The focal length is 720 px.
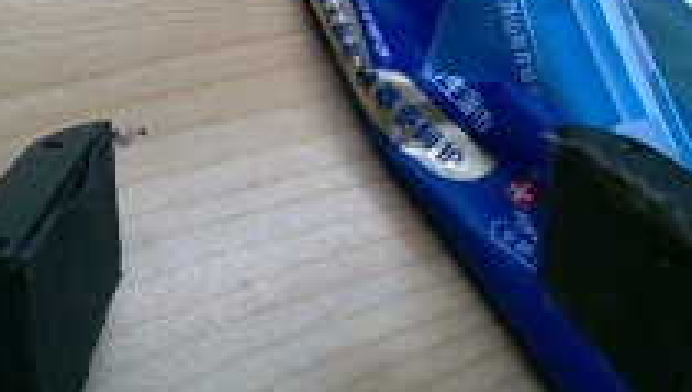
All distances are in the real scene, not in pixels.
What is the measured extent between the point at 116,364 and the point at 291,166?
0.158 ft

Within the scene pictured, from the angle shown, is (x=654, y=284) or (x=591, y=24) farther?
(x=591, y=24)

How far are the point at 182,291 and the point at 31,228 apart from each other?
0.157 feet

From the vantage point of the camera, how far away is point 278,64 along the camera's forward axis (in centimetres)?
14.3

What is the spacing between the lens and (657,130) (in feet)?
0.438

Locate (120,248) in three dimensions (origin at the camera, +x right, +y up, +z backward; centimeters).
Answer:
(-3.5, -0.8, -10.8)

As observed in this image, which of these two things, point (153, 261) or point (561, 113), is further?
point (561, 113)

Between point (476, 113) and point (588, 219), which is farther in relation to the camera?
point (476, 113)

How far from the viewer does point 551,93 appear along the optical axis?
0.133 metres

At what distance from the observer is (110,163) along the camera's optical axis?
0.088 metres

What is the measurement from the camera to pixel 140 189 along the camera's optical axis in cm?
11.8

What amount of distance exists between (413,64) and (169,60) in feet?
0.156

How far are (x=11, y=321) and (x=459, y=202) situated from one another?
0.283ft

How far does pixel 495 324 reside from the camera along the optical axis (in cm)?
13.4

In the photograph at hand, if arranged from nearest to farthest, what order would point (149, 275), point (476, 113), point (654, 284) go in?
point (654, 284), point (149, 275), point (476, 113)

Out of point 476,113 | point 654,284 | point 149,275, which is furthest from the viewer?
point 476,113

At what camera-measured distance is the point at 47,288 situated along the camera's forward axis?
6.7 cm

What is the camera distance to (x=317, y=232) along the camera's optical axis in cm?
12.8

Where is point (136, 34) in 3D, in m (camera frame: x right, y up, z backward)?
(-0.040, 0.031, -0.133)

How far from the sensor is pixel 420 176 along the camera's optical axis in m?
0.134

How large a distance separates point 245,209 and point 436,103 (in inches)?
1.59

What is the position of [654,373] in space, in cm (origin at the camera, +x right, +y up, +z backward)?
(3.2, -1.8, -7.9)

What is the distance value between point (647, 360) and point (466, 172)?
0.060 meters
